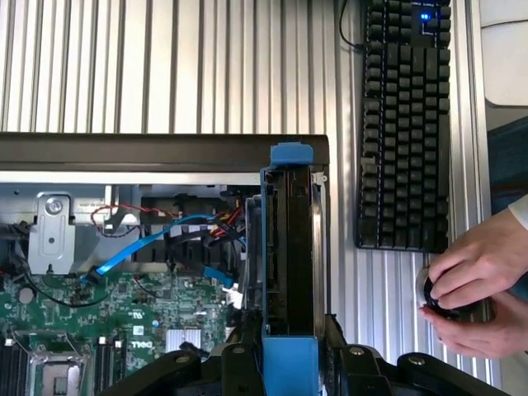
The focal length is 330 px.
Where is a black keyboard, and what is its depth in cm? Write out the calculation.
Position in the image: (404, 185)
Edges: (363, 124), (449, 126)
Span in pixels = sqrt((449 - 363)^2 + (126 - 124)^2) = 86 px
Physical span ≈ 11.8 cm
Distance from the camera = focal length * physical span / span in pixels = 330 * 11.8 / 86 = 45.3 cm
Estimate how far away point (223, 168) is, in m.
0.290
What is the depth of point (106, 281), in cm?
42.7
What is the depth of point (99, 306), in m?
0.423
